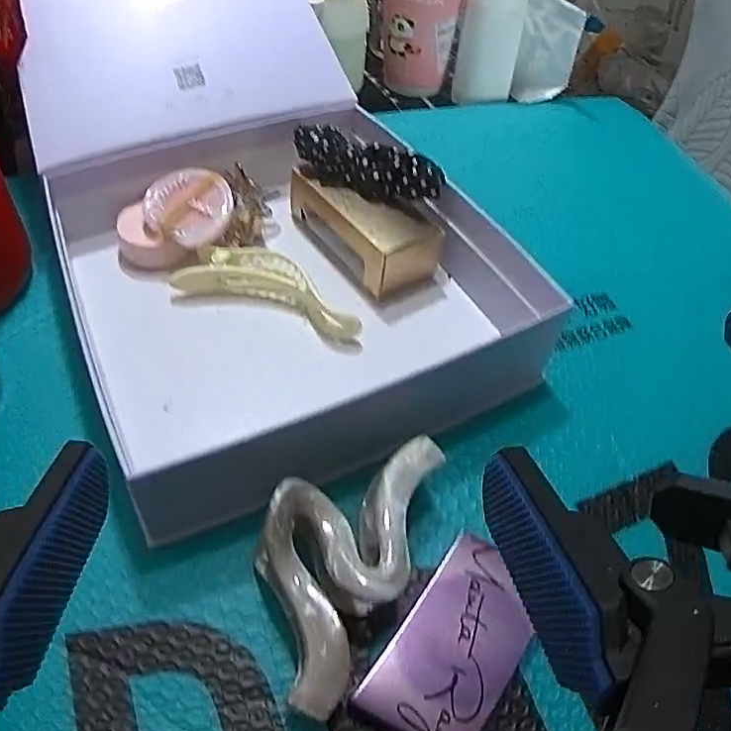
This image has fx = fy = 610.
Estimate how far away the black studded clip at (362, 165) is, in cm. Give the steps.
Actual size ≈ 9.3 cm
Endpoints: (296, 149), (444, 185)
Size in the image = sqrt((444 - 296)^2 + (185 - 149)^2) = 152 px
Distance = focal length * actual size / size in the image = 610 * 9.3 / 152 = 37.3 cm
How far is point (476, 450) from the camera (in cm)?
28.0
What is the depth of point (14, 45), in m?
0.358
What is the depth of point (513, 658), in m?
0.192
